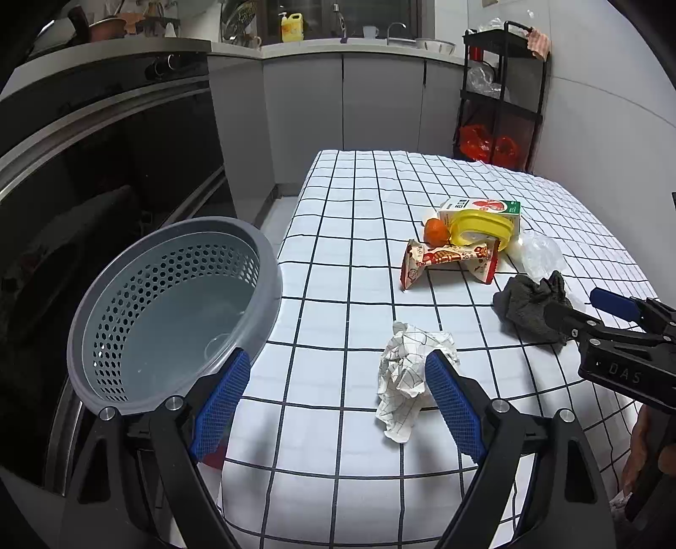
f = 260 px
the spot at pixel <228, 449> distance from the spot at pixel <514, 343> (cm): 23.7
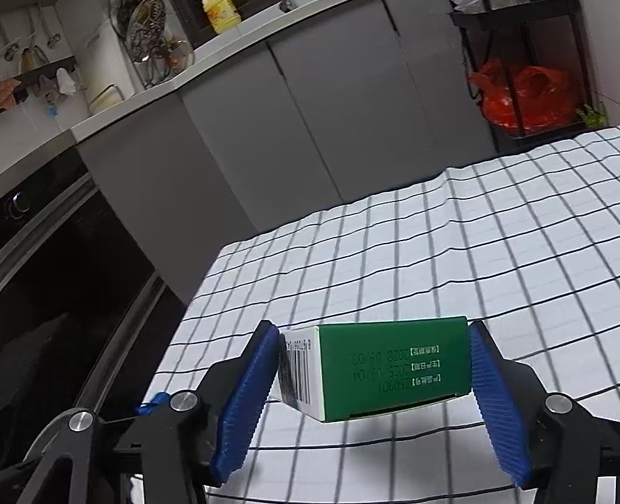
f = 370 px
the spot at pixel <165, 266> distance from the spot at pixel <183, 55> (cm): 115.1
